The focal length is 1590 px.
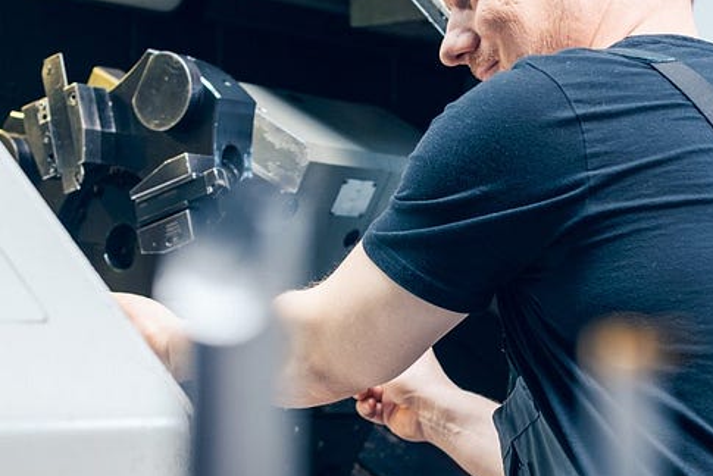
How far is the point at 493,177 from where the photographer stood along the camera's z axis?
1189 millimetres

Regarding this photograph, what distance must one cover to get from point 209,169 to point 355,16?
62 cm

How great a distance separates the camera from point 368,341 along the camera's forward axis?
126 centimetres

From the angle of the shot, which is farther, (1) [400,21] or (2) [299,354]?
(1) [400,21]

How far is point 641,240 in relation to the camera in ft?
3.93

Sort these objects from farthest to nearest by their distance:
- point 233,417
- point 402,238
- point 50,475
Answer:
point 402,238 → point 50,475 → point 233,417

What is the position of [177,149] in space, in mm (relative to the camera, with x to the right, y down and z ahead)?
(-185, -91, 1645)

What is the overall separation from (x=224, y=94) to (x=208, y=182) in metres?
0.09

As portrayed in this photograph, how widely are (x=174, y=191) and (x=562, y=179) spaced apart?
546 millimetres

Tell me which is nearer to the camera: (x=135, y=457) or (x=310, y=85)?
(x=135, y=457)

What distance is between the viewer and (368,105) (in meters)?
2.11

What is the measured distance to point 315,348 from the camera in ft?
4.20

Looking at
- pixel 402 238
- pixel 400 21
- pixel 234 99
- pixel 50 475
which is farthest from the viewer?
pixel 400 21

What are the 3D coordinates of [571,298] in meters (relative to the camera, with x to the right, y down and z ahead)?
(0.16, 0.05, 1.22)

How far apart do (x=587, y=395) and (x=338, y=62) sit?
1.15 meters

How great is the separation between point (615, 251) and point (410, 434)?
471 millimetres

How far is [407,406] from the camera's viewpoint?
159 centimetres

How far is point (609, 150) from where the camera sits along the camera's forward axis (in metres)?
1.20

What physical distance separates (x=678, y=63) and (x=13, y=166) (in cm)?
53

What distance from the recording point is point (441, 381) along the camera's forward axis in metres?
1.58

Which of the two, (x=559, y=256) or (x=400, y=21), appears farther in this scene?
(x=400, y=21)

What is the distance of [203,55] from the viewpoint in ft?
7.13

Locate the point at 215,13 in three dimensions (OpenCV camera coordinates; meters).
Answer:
(-0.19, -0.30, 2.16)
